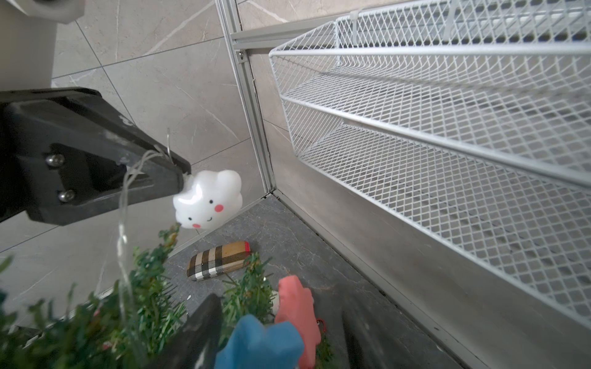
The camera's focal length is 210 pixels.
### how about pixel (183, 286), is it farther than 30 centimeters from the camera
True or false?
True

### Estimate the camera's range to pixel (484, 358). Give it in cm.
31.0 centimeters

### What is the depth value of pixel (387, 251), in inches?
15.5 inches

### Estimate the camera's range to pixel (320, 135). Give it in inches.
12.0 inches

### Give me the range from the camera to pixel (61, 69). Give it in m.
0.377 meters

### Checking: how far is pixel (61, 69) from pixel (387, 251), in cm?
68.2 centimeters

